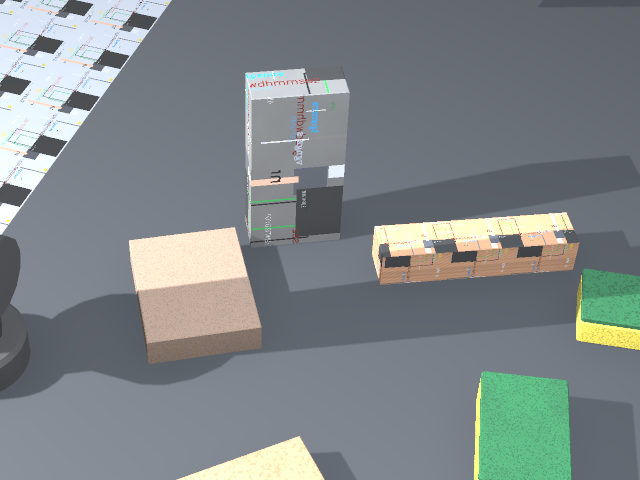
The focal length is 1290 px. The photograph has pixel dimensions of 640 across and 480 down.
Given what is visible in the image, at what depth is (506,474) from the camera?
0.995 m

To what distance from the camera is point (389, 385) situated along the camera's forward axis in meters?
1.103

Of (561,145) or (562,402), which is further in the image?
(561,145)

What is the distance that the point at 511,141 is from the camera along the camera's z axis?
1351 millimetres

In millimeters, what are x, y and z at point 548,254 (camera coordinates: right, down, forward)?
(211, 13, 1194)

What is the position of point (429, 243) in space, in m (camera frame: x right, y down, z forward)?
(0.100, 0.003, 1.179)

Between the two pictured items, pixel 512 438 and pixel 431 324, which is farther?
pixel 431 324

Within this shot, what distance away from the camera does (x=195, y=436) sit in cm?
105.6

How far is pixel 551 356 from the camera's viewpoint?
44.68 inches

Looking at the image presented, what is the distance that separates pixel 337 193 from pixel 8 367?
334mm

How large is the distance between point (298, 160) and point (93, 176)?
0.799 feet

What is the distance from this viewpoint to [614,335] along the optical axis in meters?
1.135

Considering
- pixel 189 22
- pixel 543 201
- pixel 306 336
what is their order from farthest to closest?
1. pixel 189 22
2. pixel 543 201
3. pixel 306 336

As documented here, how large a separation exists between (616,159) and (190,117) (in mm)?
445

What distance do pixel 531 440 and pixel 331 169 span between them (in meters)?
0.309

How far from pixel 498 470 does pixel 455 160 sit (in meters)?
0.418

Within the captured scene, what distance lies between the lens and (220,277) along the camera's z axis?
1150 millimetres

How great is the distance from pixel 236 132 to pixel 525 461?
0.506 meters

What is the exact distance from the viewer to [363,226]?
1247 millimetres

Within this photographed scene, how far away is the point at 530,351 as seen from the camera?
1.138 meters

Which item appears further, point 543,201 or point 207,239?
point 543,201

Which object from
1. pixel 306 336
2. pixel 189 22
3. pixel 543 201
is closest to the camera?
pixel 306 336

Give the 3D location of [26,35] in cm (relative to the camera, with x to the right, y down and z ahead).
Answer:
(-66.9, -46.6, 294.8)
